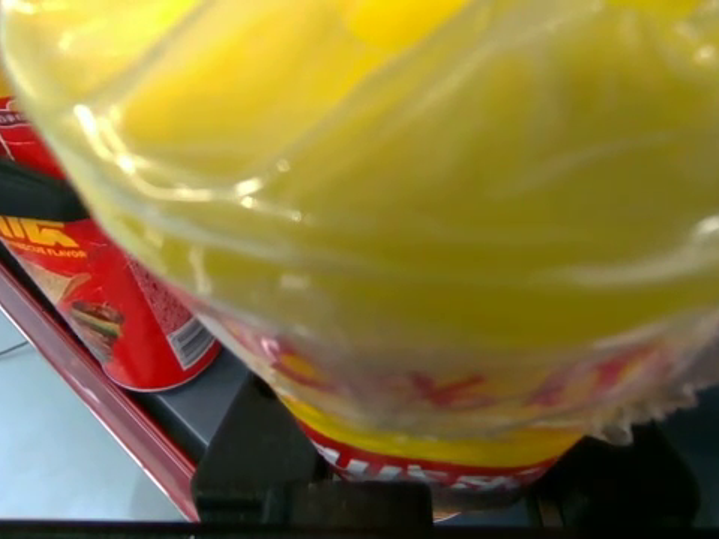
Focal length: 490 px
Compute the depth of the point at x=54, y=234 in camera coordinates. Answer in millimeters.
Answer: around 164 mm
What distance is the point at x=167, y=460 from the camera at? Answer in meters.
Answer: around 0.246 m
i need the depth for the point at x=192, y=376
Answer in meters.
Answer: around 0.253 m
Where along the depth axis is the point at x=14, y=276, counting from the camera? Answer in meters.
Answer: around 0.316 m
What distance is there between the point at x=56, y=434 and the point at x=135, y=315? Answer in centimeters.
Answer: around 121.4 cm
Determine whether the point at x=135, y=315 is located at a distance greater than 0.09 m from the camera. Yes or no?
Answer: yes
